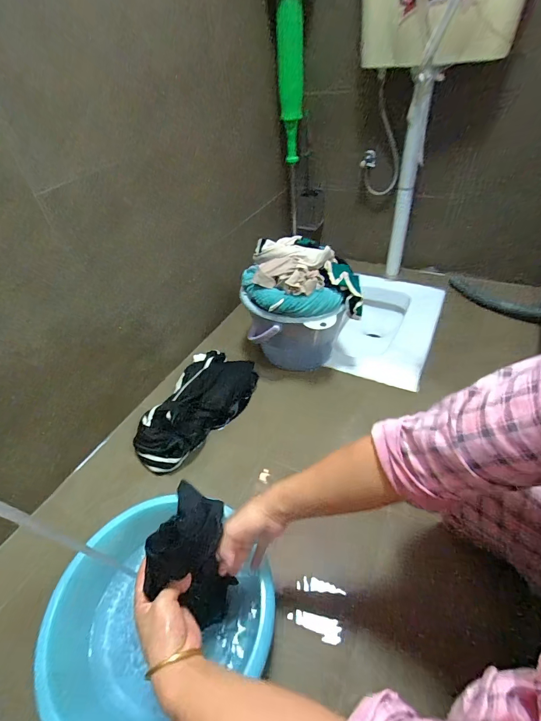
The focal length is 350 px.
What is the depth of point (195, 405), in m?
0.901
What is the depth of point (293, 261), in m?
0.835
